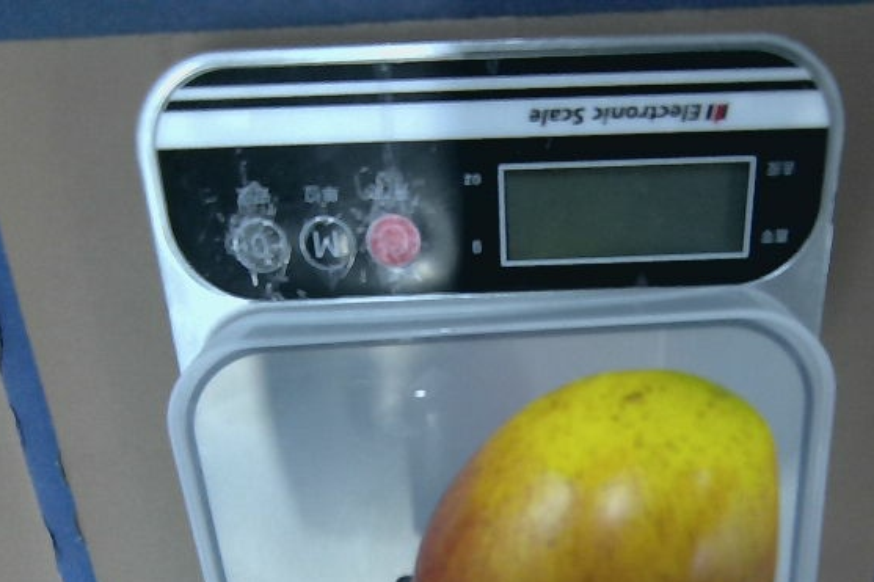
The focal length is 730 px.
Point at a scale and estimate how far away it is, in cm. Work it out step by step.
Pixel: (411, 236)
Edges: (175, 389), (819, 318)
Span in the image = √((819 − 175)² + (389 − 318)²) = 648 px
True span ≈ 16.7 cm
Distance = focal length × true span ÷ span in the image = 730 × 16.7 ÷ 648 = 18.8 cm
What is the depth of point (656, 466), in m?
0.122
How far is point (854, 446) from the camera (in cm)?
21.5
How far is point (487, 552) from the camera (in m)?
0.121
